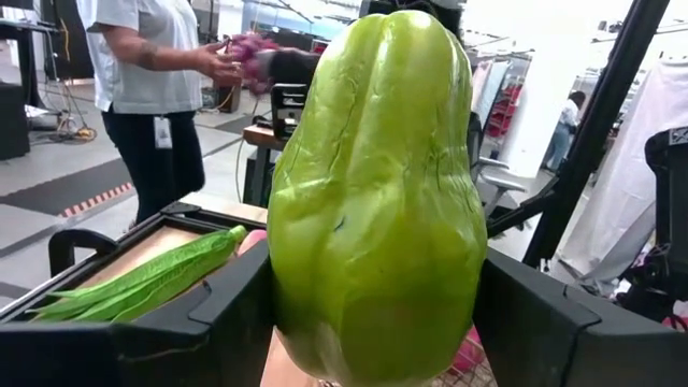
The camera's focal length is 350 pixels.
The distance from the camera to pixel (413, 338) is 9 centimetres.
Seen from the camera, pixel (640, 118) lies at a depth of 252 centimetres.
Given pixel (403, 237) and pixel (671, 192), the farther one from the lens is pixel (671, 192).
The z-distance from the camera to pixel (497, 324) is 8 centimetres.
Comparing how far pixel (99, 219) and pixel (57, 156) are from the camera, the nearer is pixel (99, 219).
